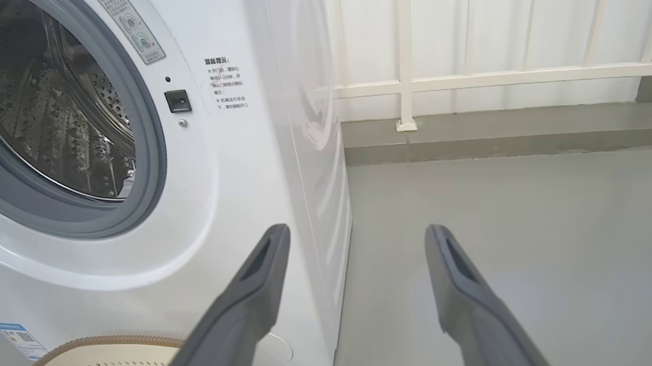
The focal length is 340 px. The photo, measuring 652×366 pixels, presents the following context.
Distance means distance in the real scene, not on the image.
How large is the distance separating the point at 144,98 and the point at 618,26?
4.069 ft

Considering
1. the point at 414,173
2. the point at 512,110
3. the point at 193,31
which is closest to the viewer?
the point at 193,31

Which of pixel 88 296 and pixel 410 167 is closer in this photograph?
pixel 88 296

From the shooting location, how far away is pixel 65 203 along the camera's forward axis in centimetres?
51.0

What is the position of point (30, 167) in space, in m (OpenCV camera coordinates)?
(-0.441, -0.024, 0.524)

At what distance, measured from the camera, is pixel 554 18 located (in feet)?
3.045

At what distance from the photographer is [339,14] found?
980 mm

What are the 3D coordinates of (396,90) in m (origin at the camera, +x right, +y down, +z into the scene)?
(0.222, -0.291, 1.061)

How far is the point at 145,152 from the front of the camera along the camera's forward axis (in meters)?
0.382

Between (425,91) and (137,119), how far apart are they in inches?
35.19

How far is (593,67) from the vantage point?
969mm

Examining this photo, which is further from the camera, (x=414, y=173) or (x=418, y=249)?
(x=414, y=173)

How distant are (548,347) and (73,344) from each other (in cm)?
72.4

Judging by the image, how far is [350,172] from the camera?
1085 millimetres

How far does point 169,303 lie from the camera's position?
48.5cm

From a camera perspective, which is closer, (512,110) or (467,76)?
(467,76)

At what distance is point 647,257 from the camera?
61.4 centimetres

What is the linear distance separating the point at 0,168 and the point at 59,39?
0.314 metres

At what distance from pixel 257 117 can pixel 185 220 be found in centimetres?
18.0

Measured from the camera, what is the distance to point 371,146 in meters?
1.065

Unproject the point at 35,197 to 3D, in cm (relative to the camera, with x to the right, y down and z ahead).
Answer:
(-40.7, 2.1, 49.3)

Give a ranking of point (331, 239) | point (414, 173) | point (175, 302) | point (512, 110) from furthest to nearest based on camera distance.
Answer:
point (512, 110)
point (414, 173)
point (331, 239)
point (175, 302)

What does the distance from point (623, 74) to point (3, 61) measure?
4.889ft
